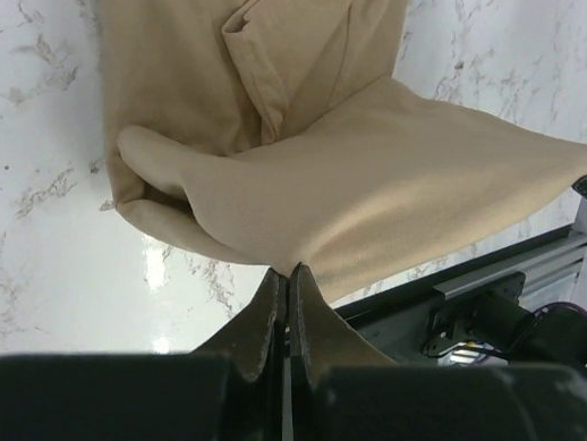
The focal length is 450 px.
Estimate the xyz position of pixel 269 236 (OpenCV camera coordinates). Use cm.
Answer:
(-0.9, 0.6, 15.8)

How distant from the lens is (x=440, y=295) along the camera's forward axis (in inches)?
20.84

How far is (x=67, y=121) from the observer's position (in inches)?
9.83

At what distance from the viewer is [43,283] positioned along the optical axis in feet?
0.89

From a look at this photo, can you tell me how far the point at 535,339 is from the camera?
48.9 cm

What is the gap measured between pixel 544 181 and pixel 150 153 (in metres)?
0.20

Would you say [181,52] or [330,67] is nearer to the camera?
[181,52]

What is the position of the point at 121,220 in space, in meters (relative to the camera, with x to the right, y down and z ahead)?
(-0.111, 0.000, 0.287)

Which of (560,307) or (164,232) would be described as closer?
(164,232)

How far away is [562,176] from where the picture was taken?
0.23m

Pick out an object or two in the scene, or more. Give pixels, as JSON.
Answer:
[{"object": "tan cloth", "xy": [355, 180]}]

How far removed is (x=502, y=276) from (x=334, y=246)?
0.52 m

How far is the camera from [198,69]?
0.27 metres

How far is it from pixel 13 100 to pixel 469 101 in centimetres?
39.4

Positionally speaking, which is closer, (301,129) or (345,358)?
(345,358)

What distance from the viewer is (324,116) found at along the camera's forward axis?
0.33 meters

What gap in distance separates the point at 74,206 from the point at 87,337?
9.4cm

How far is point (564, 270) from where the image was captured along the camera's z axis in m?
0.73
